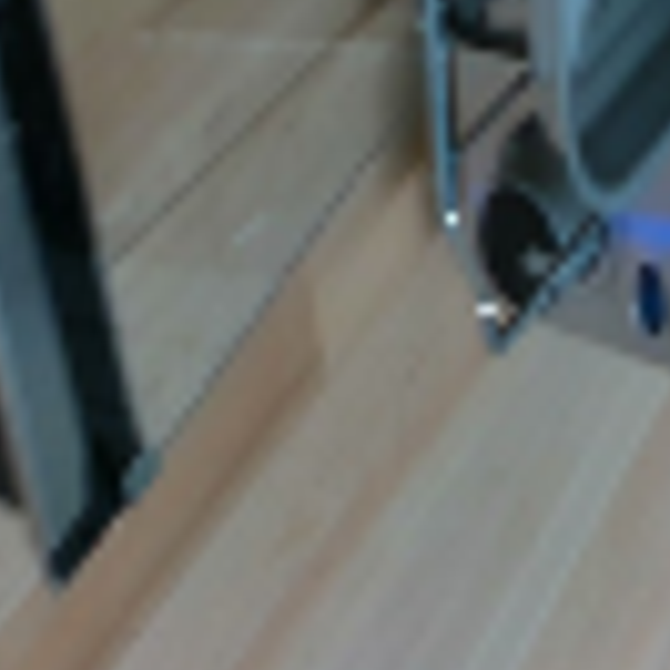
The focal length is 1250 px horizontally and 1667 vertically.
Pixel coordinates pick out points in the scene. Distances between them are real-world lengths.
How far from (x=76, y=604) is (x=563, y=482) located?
0.288 metres

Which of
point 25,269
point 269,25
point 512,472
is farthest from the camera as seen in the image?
point 512,472

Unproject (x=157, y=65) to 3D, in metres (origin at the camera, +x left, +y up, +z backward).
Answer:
(0.044, 0.050, -0.317)

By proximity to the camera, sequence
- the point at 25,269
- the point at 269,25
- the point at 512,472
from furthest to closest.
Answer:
the point at 512,472, the point at 269,25, the point at 25,269

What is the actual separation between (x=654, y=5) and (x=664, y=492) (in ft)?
1.250

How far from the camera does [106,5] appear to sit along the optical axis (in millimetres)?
301

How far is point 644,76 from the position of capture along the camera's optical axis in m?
0.315

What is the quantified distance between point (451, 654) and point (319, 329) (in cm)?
15.3

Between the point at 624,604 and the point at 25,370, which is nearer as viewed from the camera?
the point at 25,370

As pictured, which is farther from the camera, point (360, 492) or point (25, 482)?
point (360, 492)

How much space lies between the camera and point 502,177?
0.376m

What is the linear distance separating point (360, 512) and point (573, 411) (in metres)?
0.162

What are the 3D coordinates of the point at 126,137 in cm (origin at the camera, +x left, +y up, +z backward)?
(5.1, 3.6, -31.2)

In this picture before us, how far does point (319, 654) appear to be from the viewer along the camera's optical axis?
42.6 centimetres

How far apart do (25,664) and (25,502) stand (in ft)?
0.210

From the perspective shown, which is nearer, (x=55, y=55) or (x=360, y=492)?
(x=55, y=55)

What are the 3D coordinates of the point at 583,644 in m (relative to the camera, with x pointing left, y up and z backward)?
(-0.122, -0.114, -0.607)

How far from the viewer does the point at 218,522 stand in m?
0.372

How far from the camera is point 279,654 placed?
0.406 m

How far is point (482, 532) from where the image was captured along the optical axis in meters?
0.507

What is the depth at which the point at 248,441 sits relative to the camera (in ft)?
1.237

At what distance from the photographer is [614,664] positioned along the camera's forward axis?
0.641 m

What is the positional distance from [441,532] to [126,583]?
16.7cm
